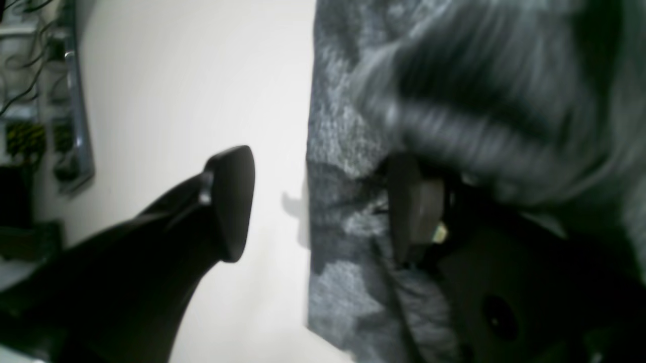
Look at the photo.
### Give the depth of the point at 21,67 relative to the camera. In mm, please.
462 millimeters

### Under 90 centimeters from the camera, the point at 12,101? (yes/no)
yes

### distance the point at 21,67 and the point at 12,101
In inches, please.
2.4 inches

